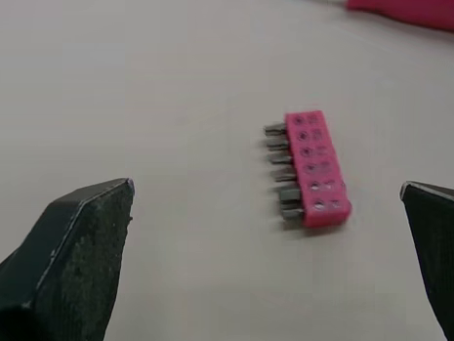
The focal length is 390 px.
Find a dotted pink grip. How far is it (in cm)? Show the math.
Pixel: (326, 205)
Opposite edges: (296, 172), (338, 164)
Size in pixels = sqrt((338 - 296)**2 + (172 - 164)**2) = 43 px
Actual size ~ 1.6 cm
Distance from the camera = focal length * actual size / size in pixels = 390 * 1.6 / 43 = 14.5 cm
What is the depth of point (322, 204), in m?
0.140
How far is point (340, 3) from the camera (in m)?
0.214
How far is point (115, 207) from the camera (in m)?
0.086
